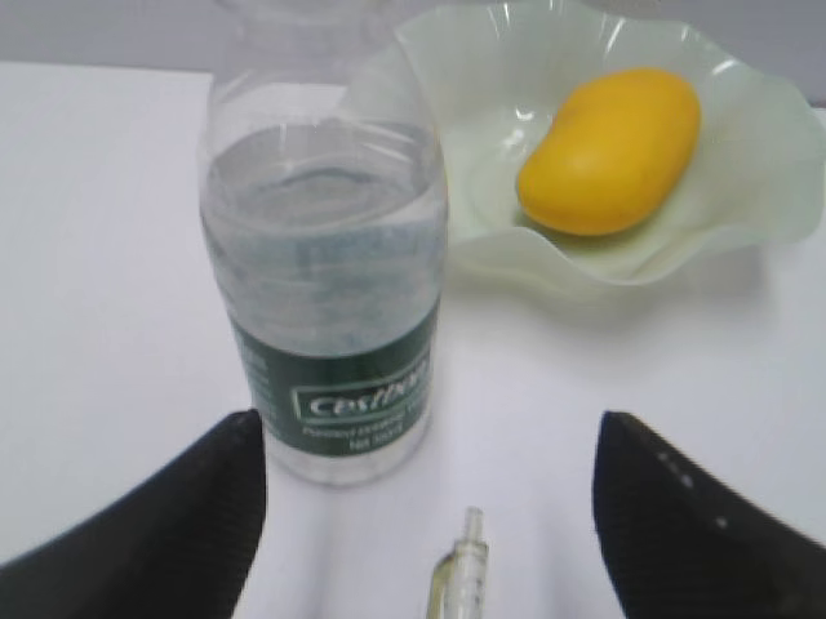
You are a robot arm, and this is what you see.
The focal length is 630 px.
**What's the distance from my viewpoint to the plate?
(A) 5.7 in
(B) 10.9 in
(C) 20.7 in
(D) 3.0 in**
B

**Please work out how wide the mango is.
(A) 1.1 in
(B) 2.4 in**
B

**Which is at less depth: the bottle or the pen?
(A) the pen
(B) the bottle**
B

